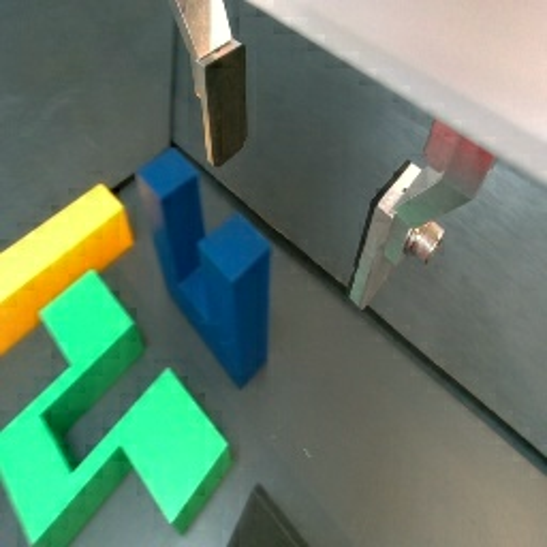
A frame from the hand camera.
1. Point to the yellow bar.
column 56, row 255
2. I'd like the distance from the camera to the green block at column 172, row 445.
20.6 centimeters.
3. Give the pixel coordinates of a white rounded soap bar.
Not in frame.
4. please estimate depth for the spot at column 20, row 278
25.8 centimeters.
5. Range to the spot at column 345, row 246?
29.6 centimeters.
